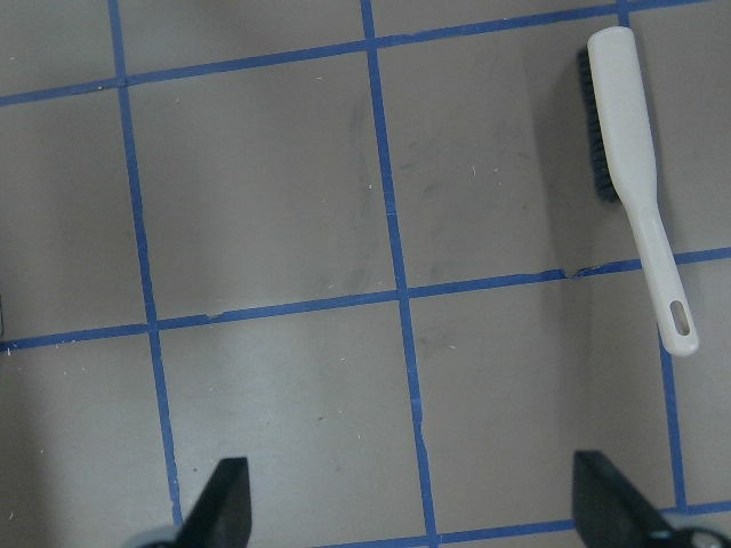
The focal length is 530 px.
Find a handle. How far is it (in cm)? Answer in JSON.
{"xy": [679, 333], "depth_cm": 40.8}
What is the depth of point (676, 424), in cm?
49.9
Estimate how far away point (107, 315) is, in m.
0.516
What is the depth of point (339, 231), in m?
0.505
